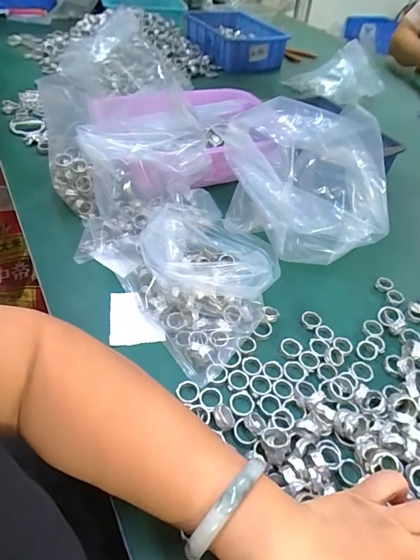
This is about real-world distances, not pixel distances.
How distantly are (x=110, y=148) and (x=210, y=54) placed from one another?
0.774 meters

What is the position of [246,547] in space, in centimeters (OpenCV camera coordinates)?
(2.0, 14.4, 20.5)

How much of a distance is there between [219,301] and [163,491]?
0.209 m

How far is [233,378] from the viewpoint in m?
0.368

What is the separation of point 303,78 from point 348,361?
819 millimetres

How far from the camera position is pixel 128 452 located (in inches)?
8.99

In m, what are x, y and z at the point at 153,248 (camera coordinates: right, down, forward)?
(-0.060, -0.034, 0.396)

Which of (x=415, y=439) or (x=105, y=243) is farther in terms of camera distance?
(x=105, y=243)

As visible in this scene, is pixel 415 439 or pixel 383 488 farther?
pixel 415 439

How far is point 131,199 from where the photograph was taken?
50.4 centimetres

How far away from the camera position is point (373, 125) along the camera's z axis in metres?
0.431

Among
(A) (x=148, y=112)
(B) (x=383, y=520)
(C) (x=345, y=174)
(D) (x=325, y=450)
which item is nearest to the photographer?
(B) (x=383, y=520)

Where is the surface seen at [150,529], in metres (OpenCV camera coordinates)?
(-0.044, 0.183, 0.279)

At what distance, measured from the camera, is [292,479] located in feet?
0.952

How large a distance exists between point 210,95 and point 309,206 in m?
0.361

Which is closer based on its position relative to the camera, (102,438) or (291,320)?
(102,438)

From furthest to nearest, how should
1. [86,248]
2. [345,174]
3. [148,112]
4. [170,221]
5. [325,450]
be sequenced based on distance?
[148,112] > [345,174] > [86,248] > [170,221] > [325,450]

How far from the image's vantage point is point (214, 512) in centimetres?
21.1

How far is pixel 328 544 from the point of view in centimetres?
21.3

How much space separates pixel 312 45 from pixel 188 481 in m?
1.291

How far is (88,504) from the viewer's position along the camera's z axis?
353 millimetres

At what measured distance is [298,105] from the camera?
47.6 centimetres

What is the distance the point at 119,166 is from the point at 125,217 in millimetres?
81
